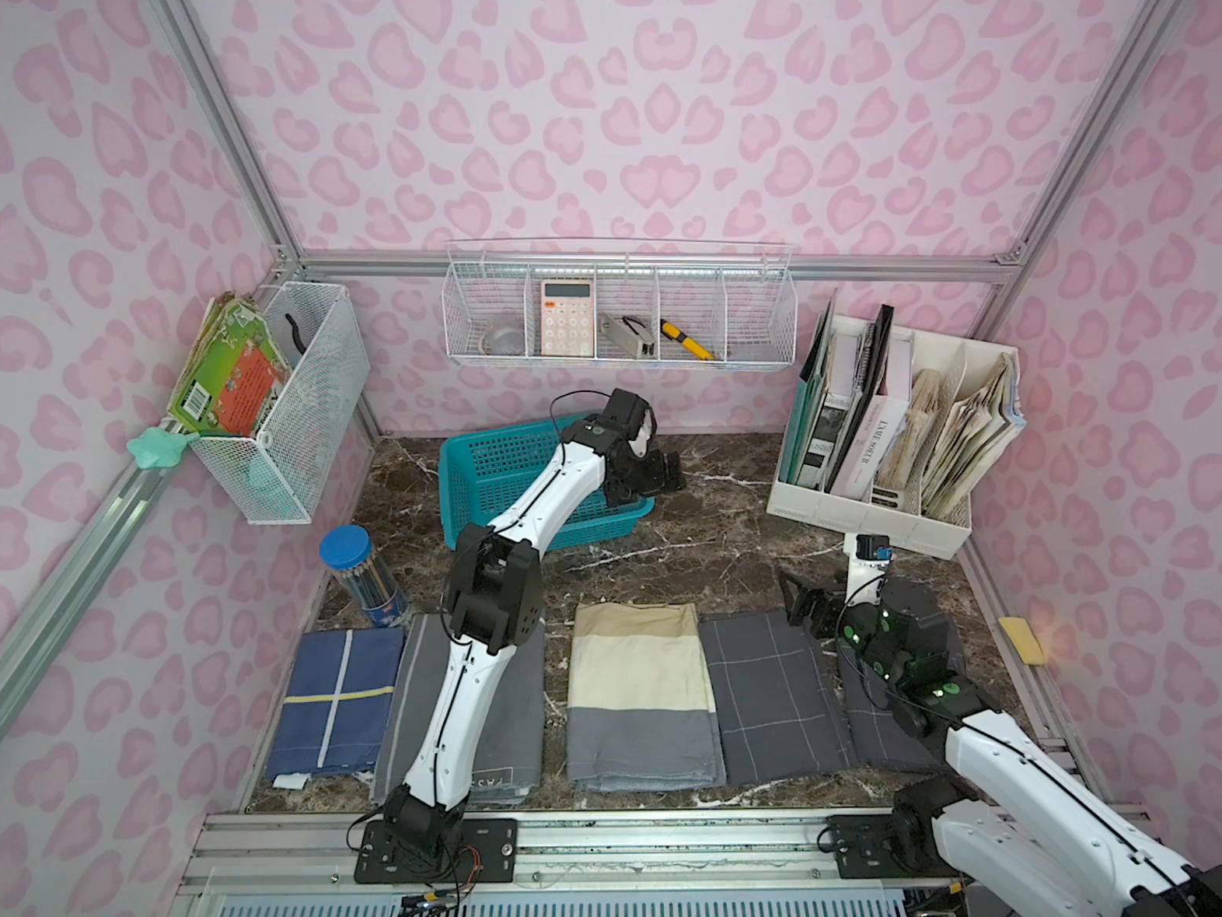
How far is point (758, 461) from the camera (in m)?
1.184
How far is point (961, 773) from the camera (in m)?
0.573
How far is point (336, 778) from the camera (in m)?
0.812
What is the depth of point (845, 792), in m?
0.794
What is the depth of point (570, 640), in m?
0.934
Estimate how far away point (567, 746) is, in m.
0.825
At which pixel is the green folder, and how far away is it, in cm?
(808, 396), 89.4 cm
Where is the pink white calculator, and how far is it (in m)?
(567, 331), 0.968 m
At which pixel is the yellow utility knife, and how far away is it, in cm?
(697, 351), 98.9 cm
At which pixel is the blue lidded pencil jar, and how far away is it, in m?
(348, 551), 0.807 m
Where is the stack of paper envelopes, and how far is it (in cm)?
(966, 439), 93.9 cm
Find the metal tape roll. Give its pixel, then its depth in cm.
(508, 344), 98.7 cm
